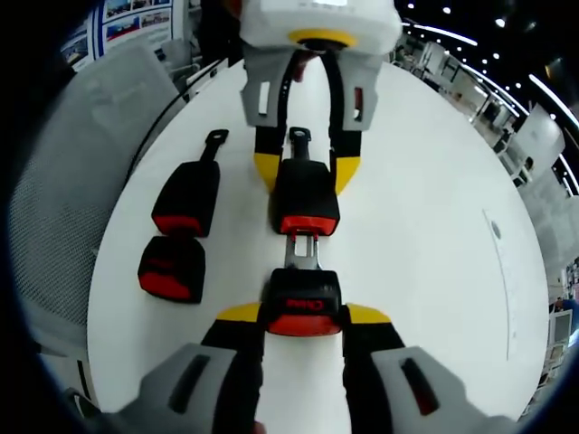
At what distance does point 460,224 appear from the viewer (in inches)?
7.97

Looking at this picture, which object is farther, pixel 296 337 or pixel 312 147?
pixel 312 147

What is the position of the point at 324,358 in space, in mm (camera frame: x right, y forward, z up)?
(21, 115, -103)

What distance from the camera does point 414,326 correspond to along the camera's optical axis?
0.131m

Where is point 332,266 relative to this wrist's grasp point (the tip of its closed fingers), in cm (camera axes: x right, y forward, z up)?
(2.6, 2.8, 2.4)

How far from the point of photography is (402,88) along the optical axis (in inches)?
21.23

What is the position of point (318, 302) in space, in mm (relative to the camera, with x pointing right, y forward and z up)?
(14, 108, -49)

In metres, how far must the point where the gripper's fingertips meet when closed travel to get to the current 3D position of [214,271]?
0.073

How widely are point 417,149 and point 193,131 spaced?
14.58 inches

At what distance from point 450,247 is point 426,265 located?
6.0 centimetres

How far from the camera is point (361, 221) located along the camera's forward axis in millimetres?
180

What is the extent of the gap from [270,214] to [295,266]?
5.6cm

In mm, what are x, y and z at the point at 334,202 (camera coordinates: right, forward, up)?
(31, 151, 15)

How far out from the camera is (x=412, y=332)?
0.128m

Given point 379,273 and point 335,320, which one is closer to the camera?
point 335,320

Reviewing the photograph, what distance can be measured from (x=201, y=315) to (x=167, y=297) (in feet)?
0.096

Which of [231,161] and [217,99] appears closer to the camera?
[231,161]

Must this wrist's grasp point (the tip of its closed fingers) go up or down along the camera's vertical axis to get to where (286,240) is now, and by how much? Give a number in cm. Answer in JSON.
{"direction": "up", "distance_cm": 4.6}

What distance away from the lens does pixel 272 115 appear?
0.119 m

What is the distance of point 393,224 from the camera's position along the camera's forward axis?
18.4 cm

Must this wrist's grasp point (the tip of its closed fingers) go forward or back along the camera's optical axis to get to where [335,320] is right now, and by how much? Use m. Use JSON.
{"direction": "back", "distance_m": 0.021}

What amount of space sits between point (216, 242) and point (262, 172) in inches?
2.78

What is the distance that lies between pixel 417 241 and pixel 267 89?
0.369 m

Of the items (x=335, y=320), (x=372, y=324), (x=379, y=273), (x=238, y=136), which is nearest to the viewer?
(x=372, y=324)

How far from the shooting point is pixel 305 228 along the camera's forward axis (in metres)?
0.151

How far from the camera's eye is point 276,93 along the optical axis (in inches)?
4.24

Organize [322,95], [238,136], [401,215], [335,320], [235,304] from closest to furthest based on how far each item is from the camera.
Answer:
[335,320], [235,304], [401,215], [238,136], [322,95]
